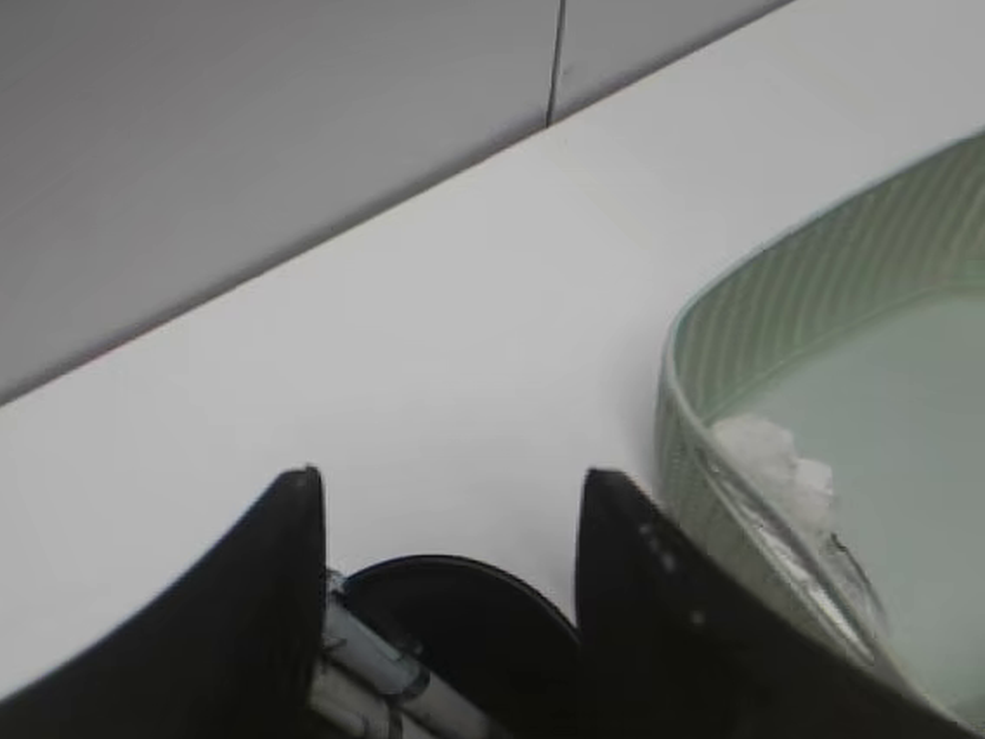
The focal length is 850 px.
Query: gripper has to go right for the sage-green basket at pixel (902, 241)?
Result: yes
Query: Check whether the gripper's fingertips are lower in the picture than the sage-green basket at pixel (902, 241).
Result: yes
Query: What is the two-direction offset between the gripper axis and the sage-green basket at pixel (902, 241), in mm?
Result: right: 175; down: 21
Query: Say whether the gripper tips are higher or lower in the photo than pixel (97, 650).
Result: higher
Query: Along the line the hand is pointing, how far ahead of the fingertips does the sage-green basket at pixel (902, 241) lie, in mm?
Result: 215
